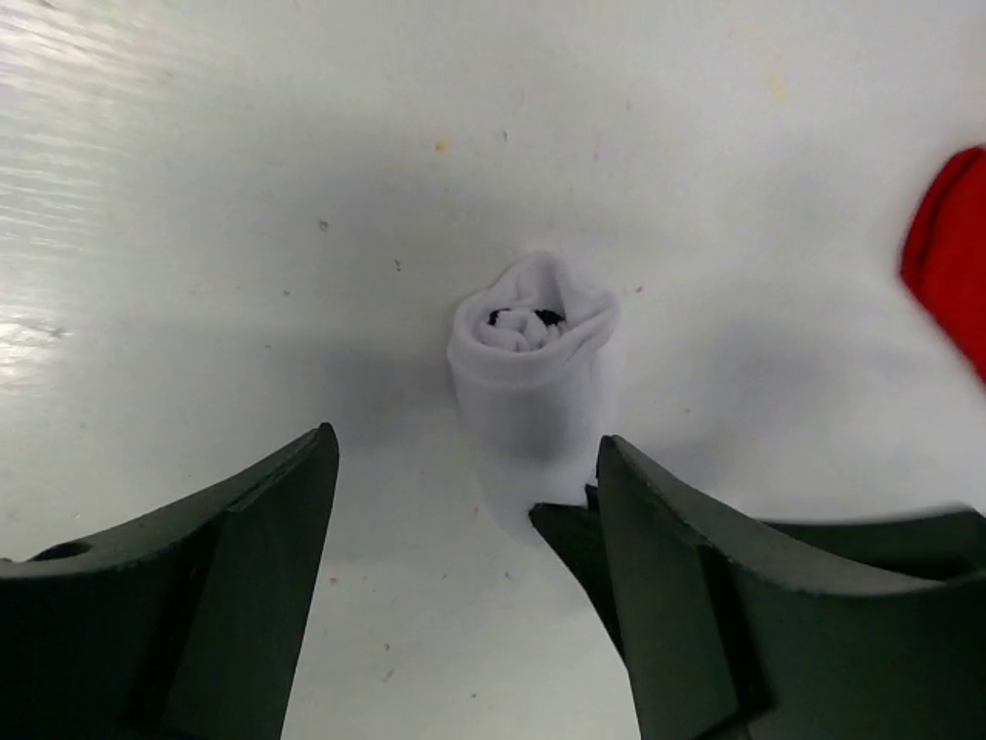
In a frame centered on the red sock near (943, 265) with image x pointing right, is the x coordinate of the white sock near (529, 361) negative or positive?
Negative
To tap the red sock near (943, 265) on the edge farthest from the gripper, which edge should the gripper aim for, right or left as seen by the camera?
Right
